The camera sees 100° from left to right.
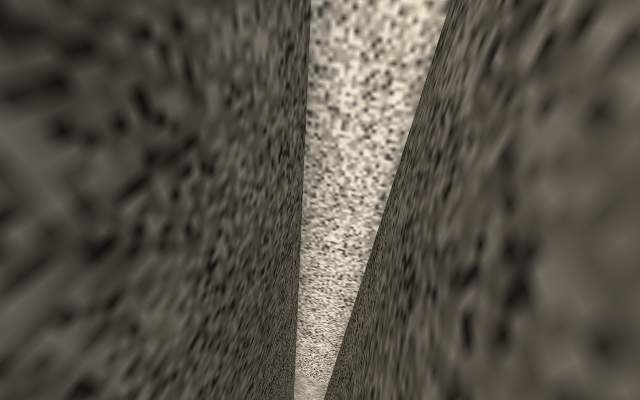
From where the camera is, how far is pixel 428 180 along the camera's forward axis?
0.140 meters

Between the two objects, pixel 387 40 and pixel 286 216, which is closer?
pixel 387 40

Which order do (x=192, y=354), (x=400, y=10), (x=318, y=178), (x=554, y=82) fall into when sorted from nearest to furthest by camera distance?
(x=554, y=82)
(x=192, y=354)
(x=400, y=10)
(x=318, y=178)

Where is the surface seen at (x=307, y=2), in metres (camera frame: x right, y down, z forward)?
(-0.009, -0.145, 0.200)

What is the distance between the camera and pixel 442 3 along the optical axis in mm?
190

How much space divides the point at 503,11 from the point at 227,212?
0.143 metres

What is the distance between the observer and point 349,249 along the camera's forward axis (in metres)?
0.381

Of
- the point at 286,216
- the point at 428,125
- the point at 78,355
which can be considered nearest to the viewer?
the point at 78,355

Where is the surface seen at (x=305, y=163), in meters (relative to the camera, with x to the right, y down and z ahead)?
(-0.016, -0.041, 0.306)

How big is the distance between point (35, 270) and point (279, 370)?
0.494 meters

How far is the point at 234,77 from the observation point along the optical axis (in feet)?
0.410

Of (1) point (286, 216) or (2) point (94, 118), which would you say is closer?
(2) point (94, 118)

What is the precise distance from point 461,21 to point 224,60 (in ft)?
0.409

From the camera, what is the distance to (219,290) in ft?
0.523

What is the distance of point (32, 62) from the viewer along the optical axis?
5.3cm

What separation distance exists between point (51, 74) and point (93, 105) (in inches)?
0.40

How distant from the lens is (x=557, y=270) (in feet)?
0.142

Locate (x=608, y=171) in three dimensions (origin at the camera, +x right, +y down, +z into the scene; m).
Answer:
(0.040, -0.004, 0.038)

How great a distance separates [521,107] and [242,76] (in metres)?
0.115

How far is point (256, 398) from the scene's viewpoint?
1.085 ft

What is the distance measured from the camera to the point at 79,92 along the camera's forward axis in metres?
0.062

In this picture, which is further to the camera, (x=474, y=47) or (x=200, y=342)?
(x=200, y=342)

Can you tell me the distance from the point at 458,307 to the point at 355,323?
32.0 cm
